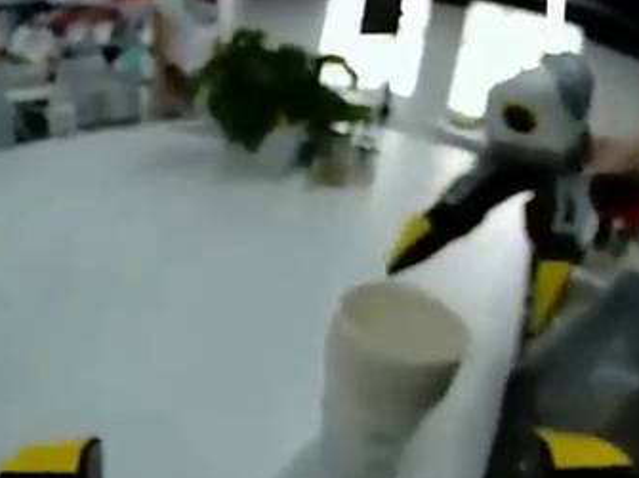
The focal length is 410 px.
Query: Is the white paper cup at 390,372 or the potted plant at 267,98 the nearer one?
Result: The white paper cup.
Query: What is the Euclidean distance between the white paper cup at 390,372 and the potted plant at 267,98, in cm?
Result: Approx. 68.5 centimeters.
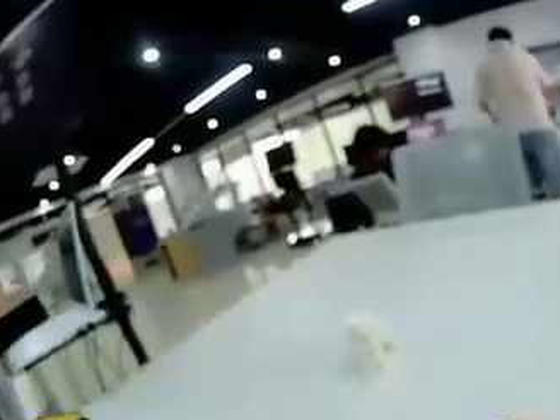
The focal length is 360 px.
Query: Is the spot at pixel 26,108 or the spot at pixel 516,180 the nearer one?
Result: The spot at pixel 26,108.
Query: What is the Euclidean distance between the spot at pixel 28,253 and the spot at pixel 9,330, in cm?
Result: Approx. 614.5 centimeters.
